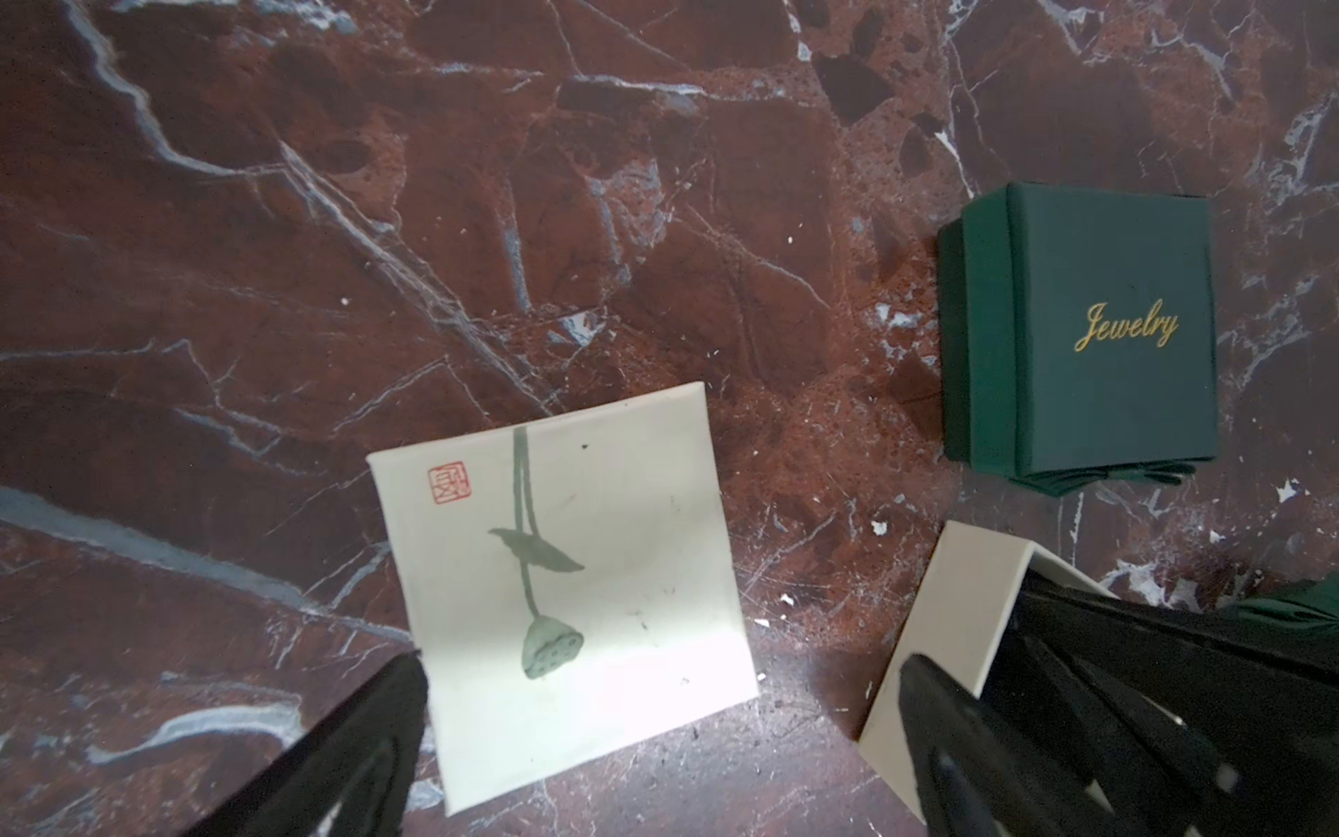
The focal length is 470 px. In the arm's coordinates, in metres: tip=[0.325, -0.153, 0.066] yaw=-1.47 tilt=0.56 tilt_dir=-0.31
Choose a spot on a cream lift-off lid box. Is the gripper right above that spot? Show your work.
Cream lift-off lid box: at (555, 524)
Spot straight below the gripper: (636, 619)
Offset right in the picture ≈ -0.022 m
Offset up in the picture ≈ 0.024 m
Picture right, in the arm's axes = (cos(yaw), sin(yaw)) = (cos(-1.47), sin(-1.47)) = (0.101, -0.995)
Picture up, in the arm's axes = (-sin(yaw), cos(yaw)) = (0.995, 0.101)
Move = offset right × picture right + offset up × picture up = -0.022 × (0.101, -0.995) + 0.024 × (0.995, 0.101) = (0.022, 0.024) m
New position = tip + move = (0.325, -0.153) + (0.022, 0.024) = (0.347, -0.129) m
Length of the move = √(0.022² + 0.024²) = 0.033 m
Lined up (within 0.02 m)? 0.033 ≥ 0.02, so no
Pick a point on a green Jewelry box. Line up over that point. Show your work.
Green Jewelry box: at (1076, 274)
Spot straight below the gripper: (636, 619)
Offset right in the picture ≈ 0.136 m
Offset up in the picture ≈ 0.093 m
Picture right, in the arm's axes = (cos(yaw), sin(yaw)) = (cos(-1.47), sin(-1.47)) = (0.101, -0.995)
Picture up, in the arm's axes = (-sin(yaw), cos(yaw)) = (0.995, 0.101)
Move = offset right × picture right + offset up × picture up = 0.136 × (0.101, -0.995) + 0.093 × (0.995, 0.101) = (0.106, -0.126) m
New position = tip + move = (0.325, -0.153) + (0.106, -0.126) = (0.431, -0.279) m
Length of the move = √(0.106² + (-0.126)²) = 0.165 m
Already lined up (within 0.02 m)? 0.165 ≥ 0.02, so no
